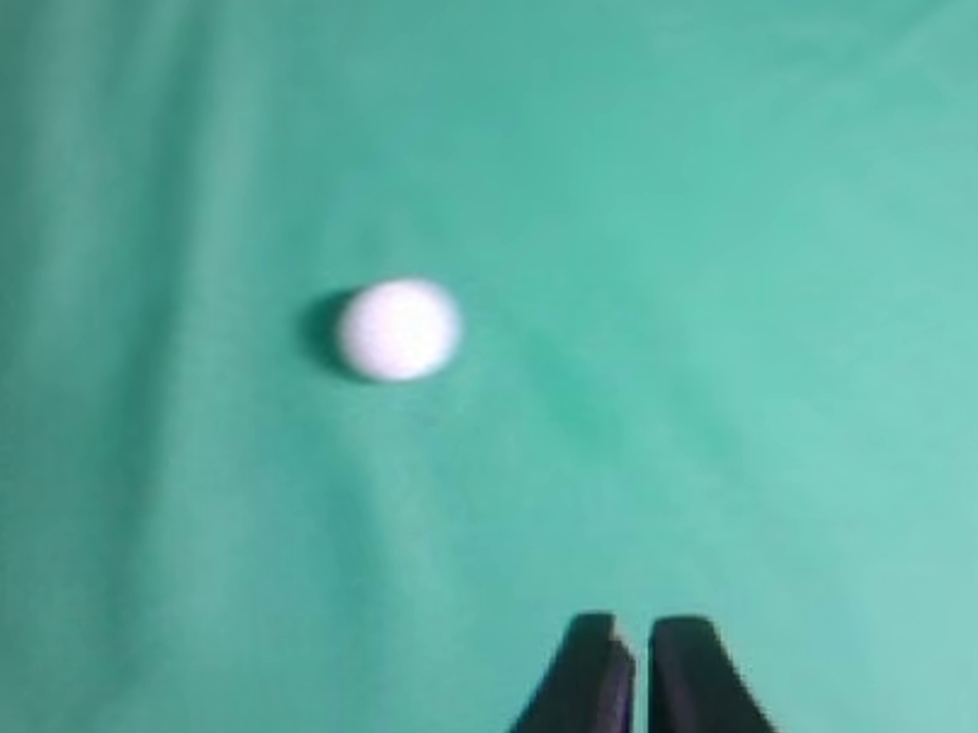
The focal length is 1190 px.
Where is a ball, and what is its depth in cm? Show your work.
Position in the image: (401, 326)
Edges: (338, 330), (462, 330)
Apparent span = 462 − 338 = 124 px
Actual span ≈ 5.0 cm
Distance = focal length × actual span / apparent span = 1190 × 5.0 / 124 = 48.0 cm
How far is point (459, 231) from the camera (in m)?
0.523
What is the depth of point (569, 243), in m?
0.518
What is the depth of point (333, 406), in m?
0.490
